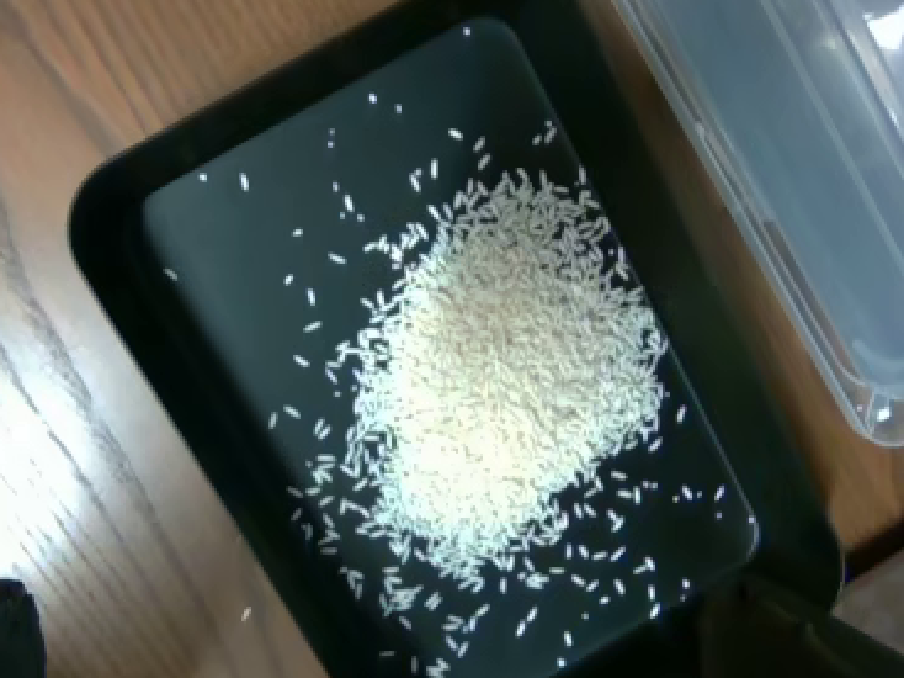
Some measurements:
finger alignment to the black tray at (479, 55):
4.2 cm to the right, 3.5 cm up
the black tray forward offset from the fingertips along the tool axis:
24.5 cm
